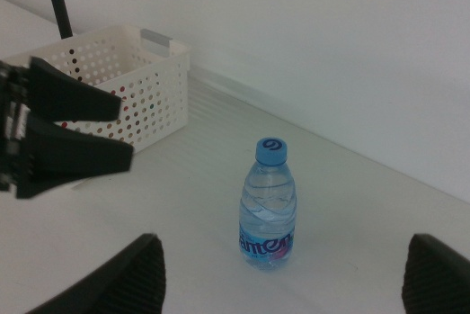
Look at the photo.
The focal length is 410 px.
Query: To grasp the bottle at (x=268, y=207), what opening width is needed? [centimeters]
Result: about 6.1 cm
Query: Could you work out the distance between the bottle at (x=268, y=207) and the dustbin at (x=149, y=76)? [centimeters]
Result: about 31.4 cm
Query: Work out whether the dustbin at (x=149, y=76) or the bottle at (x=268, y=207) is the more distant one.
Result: the dustbin
